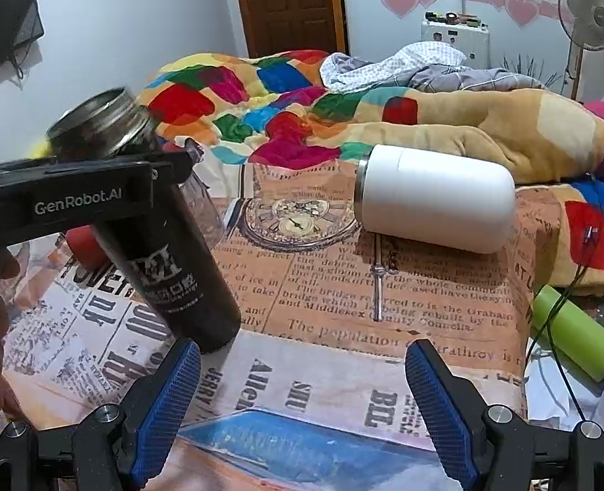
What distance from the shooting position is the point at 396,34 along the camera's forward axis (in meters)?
1.703

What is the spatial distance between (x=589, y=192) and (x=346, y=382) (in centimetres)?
54.2

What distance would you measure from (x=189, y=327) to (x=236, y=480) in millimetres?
117

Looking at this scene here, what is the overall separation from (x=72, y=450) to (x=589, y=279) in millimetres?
588

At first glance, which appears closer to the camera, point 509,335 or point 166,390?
point 166,390

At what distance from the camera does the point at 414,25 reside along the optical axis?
1.630m

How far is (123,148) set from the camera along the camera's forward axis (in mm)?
147

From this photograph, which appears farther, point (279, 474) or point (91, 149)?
point (279, 474)

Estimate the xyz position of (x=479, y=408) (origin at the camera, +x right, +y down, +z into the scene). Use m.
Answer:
(0.049, 0.044, 0.076)

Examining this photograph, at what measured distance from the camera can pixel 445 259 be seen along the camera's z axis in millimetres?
297

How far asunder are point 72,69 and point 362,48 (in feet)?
5.309

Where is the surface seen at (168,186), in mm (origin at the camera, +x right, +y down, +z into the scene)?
(-75, -34, 182)

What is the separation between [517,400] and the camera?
0.197 meters

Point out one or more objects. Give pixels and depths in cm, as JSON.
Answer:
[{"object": "newspaper-print table", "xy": [338, 325], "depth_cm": 26.9}, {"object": "green bottle", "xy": [576, 330], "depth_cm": 33.1}]

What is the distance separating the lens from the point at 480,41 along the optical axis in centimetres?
130.4

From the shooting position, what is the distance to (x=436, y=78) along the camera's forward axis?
2.218ft

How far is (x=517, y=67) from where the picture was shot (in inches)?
60.42

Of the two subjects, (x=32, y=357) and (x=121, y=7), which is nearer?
(x=32, y=357)
